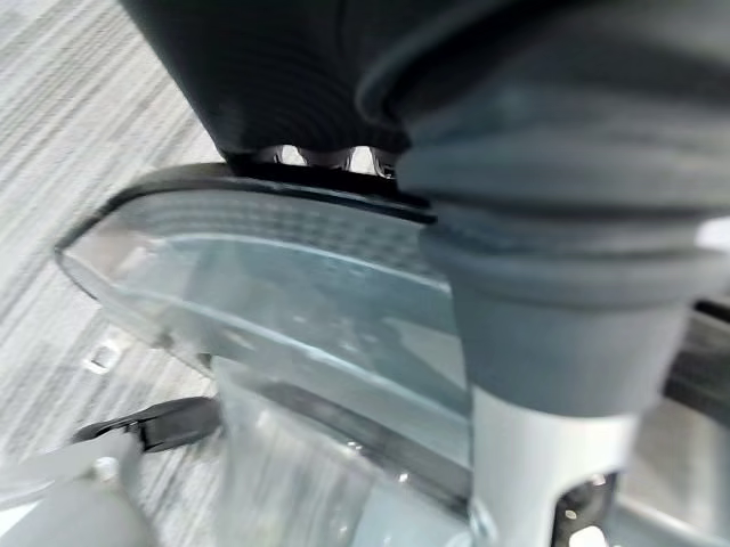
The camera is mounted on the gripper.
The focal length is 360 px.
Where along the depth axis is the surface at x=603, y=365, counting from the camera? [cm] Looks like 6.6cm.
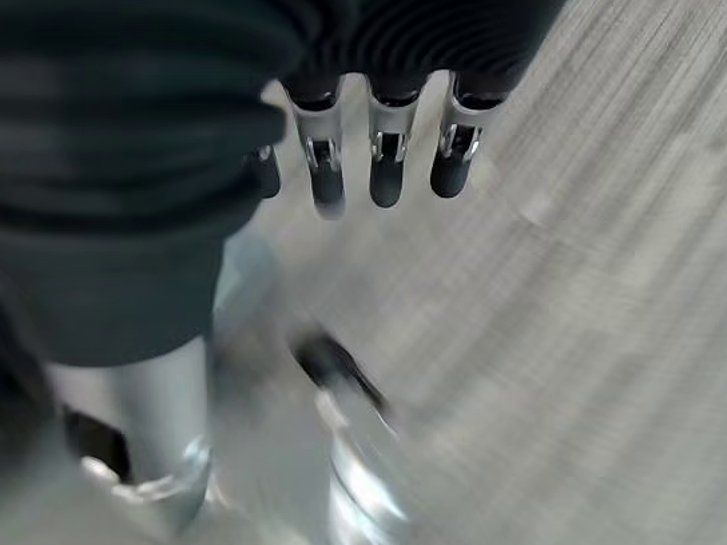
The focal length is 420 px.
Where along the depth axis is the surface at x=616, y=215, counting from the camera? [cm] Looks like 64.4cm.
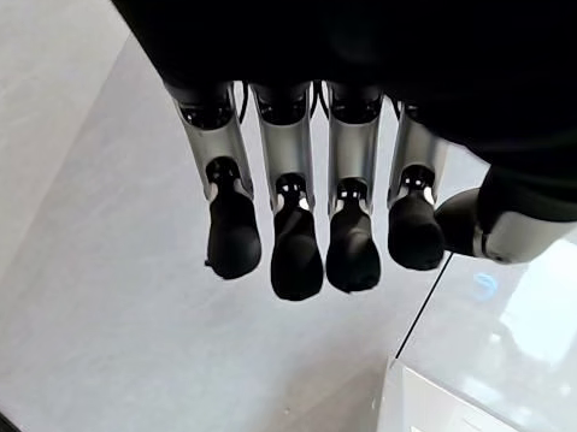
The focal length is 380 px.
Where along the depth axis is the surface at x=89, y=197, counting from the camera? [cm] Looks like 110.8cm.
